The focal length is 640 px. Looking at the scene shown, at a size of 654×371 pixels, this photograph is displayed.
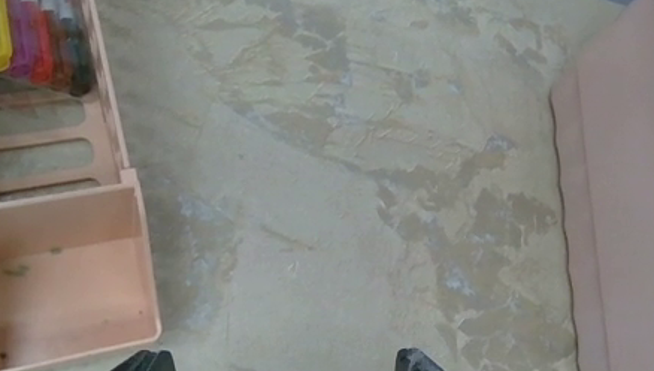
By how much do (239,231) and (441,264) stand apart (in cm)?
12.7

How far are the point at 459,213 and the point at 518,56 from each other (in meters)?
0.13

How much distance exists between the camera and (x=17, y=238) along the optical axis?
0.971 feet

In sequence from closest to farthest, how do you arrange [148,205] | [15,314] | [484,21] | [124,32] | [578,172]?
[15,314] → [148,205] → [124,32] → [578,172] → [484,21]

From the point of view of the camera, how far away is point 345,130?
1.334ft

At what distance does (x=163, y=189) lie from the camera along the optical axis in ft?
1.19

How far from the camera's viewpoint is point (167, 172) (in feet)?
1.20

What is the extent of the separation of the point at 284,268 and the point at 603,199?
19.2 centimetres

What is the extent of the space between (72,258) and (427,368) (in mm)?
261

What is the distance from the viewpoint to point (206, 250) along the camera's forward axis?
35.8cm

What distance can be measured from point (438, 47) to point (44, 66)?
0.25 m

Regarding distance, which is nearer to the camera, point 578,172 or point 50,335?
point 50,335

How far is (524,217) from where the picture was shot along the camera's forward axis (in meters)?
0.42

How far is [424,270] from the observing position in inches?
15.44

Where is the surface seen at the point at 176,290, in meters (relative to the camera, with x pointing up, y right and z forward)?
(-0.058, -0.082, 0.346)

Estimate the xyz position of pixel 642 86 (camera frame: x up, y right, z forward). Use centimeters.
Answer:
(5.2, 16.7, 34.8)

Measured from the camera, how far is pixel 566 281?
0.42 meters

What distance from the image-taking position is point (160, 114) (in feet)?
1.23

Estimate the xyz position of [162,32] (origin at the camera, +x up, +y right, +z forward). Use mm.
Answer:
(90, -99, 392)

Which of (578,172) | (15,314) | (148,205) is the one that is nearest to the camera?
(15,314)

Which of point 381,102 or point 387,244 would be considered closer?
point 387,244

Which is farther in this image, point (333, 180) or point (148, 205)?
point (333, 180)

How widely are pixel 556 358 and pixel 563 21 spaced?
24.5 cm
